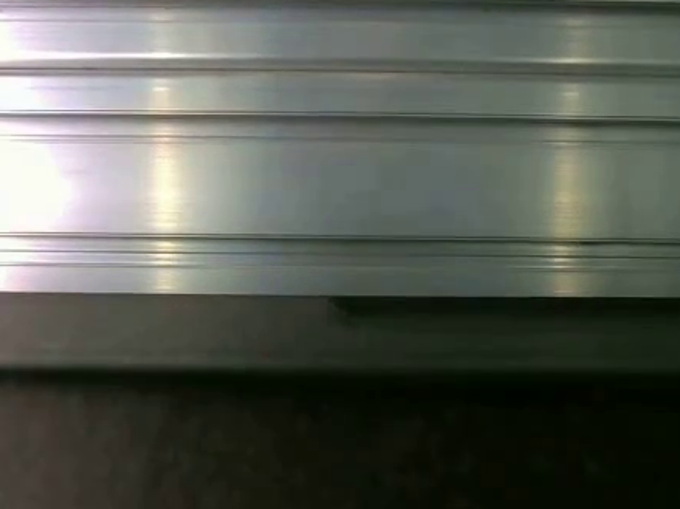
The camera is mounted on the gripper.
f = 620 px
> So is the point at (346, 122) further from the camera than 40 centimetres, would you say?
No
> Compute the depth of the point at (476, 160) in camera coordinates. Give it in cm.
21.3 centimetres
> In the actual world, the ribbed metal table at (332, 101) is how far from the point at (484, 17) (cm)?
5.6 centimetres
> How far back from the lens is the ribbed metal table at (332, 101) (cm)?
20.2 centimetres
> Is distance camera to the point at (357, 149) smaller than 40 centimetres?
Yes
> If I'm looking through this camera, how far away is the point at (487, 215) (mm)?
218 millimetres
